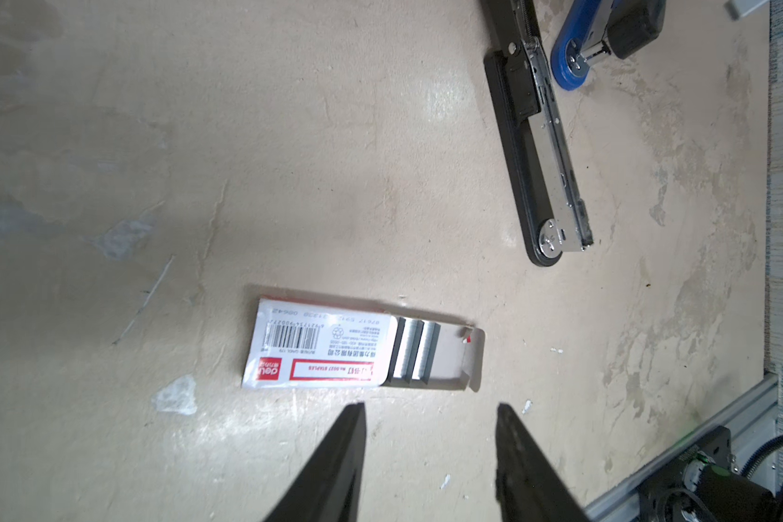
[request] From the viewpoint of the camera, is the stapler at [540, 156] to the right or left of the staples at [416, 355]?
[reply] right
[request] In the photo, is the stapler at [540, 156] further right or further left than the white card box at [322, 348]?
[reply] right
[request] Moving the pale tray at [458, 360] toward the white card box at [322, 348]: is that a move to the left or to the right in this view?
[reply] left
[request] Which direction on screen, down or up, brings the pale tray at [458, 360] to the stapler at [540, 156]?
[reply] up
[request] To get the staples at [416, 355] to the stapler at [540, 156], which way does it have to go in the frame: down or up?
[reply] up
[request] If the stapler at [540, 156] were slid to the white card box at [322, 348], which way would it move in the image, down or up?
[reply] down
